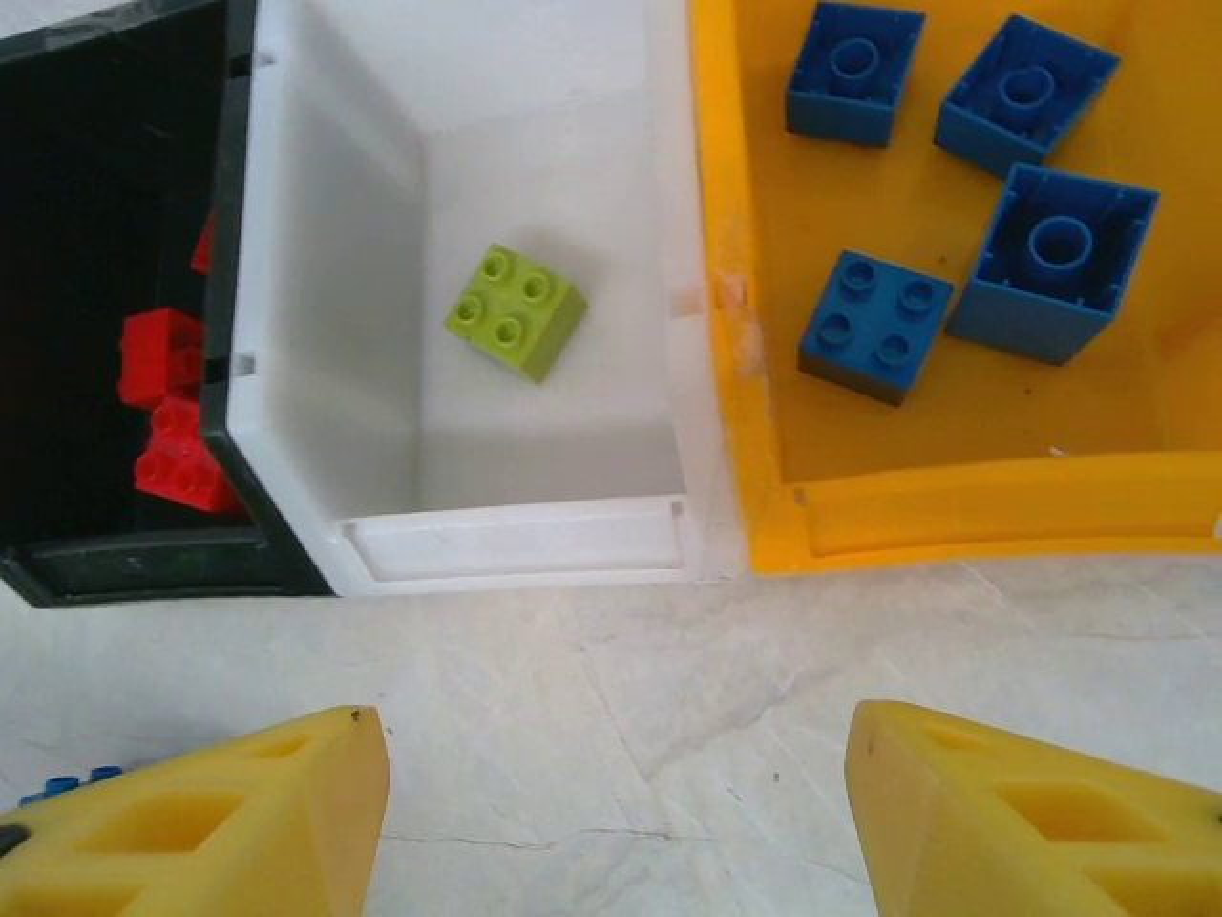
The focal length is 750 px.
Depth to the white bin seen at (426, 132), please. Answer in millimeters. Roughly 276 mm
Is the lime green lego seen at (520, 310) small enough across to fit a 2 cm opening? No
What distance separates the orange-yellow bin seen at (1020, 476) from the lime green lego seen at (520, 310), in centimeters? Roughly 14.6 cm
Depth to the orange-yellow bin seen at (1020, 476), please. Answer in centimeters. Roughly 16.5 cm
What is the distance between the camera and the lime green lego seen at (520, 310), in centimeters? Roughly 23.4 cm
